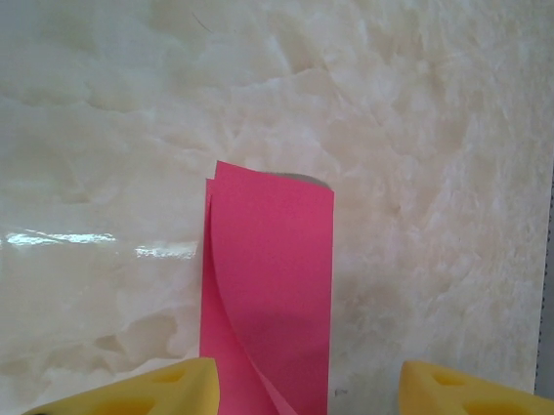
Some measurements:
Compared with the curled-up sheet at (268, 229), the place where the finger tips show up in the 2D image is lower.
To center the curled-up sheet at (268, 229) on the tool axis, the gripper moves 1.0 inches left and 1.2 inches down.
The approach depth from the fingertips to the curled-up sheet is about 5.9 inches.
